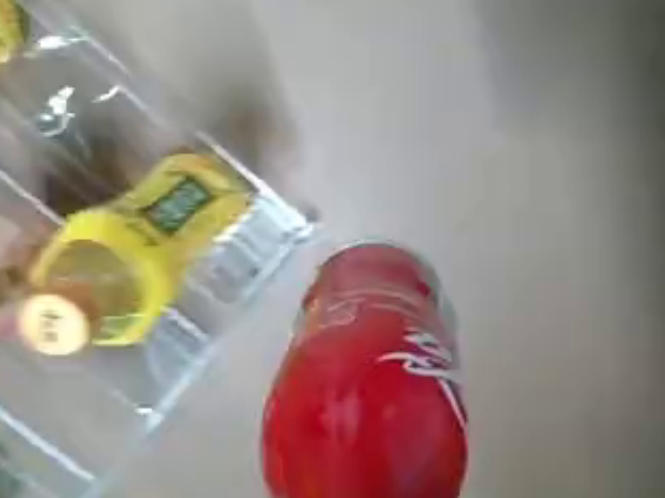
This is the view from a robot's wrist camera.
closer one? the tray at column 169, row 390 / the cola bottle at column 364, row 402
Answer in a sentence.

Comparing the tray at column 169, row 390 and the cola bottle at column 364, row 402, the smaller distance from the camera belongs to the cola bottle.

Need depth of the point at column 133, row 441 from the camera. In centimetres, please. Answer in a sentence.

Relative to the camera, the point at column 133, row 441 sits at a depth of 63.6 cm.

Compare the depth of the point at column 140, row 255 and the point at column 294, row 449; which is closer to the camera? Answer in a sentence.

For the point at column 140, row 255 versus the point at column 294, row 449, closer to the camera is the point at column 294, row 449.

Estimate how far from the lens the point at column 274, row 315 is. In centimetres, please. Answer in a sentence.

The z-distance from the camera to the point at column 274, row 315 is 58.6 cm.

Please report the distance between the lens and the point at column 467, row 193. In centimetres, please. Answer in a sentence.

The distance from the camera to the point at column 467, row 193 comes out to 54.0 cm.

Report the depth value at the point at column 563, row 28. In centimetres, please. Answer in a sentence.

The camera depth at the point at column 563, row 28 is 49.9 cm.

